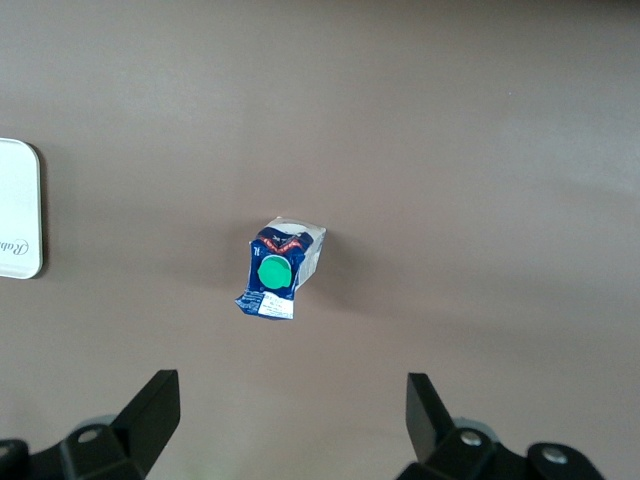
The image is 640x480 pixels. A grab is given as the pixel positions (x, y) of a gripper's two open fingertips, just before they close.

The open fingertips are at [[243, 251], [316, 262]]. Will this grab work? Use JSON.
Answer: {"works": true}

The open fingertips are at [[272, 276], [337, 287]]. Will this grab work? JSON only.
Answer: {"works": false, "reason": "finger_hits_object"}

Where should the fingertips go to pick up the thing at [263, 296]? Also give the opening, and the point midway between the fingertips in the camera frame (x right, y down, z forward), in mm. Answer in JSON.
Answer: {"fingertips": [[244, 268], [309, 280]], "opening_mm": 71, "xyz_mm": [-49, 35, 418]}

